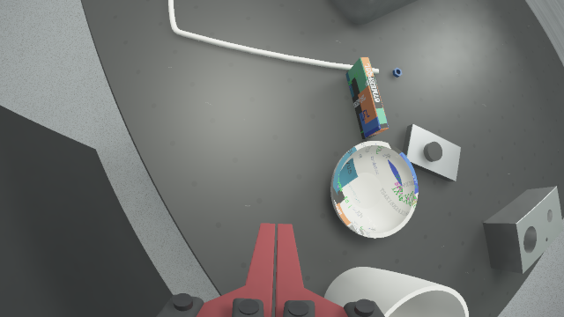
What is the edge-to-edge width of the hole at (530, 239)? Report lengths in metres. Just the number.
0.033
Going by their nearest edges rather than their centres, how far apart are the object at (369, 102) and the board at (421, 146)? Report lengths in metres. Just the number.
0.041
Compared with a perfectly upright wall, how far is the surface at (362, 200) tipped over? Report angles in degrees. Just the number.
90
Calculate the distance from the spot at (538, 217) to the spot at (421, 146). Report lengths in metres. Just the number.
0.188
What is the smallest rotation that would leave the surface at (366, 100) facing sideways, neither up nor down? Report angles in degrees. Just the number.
0
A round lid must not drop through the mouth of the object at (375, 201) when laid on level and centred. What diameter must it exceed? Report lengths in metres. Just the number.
0.081
